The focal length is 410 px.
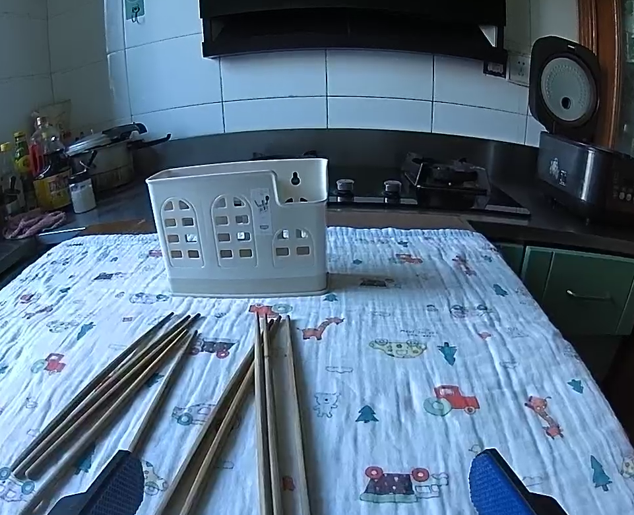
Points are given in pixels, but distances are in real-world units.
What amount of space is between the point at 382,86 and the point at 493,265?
85.2 cm

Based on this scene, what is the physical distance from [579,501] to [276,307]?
0.340 meters

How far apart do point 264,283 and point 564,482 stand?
0.353m

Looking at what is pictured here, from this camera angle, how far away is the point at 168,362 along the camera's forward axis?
34.0 cm

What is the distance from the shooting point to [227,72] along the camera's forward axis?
1.187 m

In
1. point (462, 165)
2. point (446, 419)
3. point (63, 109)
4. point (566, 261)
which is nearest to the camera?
point (446, 419)

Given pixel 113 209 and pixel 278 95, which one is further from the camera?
pixel 278 95

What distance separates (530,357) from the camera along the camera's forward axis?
33.4cm

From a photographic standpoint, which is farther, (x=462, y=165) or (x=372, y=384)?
(x=462, y=165)

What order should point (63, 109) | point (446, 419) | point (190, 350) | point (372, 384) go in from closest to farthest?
point (446, 419), point (372, 384), point (190, 350), point (63, 109)

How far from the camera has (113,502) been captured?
76 millimetres

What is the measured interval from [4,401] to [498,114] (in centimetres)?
140.1

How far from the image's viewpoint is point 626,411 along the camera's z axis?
0.858 m

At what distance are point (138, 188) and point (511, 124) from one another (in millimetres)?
1188

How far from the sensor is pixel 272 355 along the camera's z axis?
0.345 m

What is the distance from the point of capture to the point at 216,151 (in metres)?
1.267

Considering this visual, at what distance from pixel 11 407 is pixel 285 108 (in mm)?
1143

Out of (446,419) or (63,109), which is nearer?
(446,419)

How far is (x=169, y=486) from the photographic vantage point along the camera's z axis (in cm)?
21.5

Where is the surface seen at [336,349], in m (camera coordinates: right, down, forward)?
(0.017, 0.081, 0.354)

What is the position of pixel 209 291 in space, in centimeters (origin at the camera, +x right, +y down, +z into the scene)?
(-12.4, 3.7, 45.7)

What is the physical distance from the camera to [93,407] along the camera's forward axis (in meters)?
0.276

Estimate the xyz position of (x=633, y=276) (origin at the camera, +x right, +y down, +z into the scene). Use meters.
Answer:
(0.764, 0.000, 0.770)
